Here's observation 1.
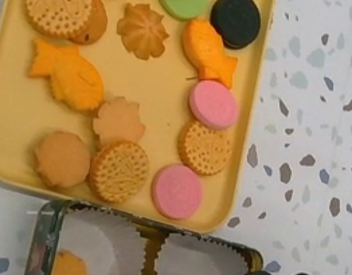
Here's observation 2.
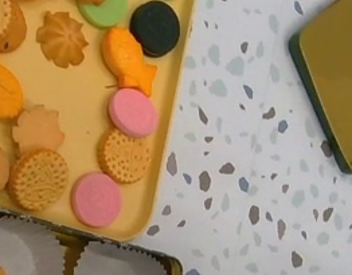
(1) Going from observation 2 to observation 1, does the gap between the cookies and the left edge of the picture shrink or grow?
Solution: grow
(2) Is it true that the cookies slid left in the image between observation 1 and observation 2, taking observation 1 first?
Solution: yes
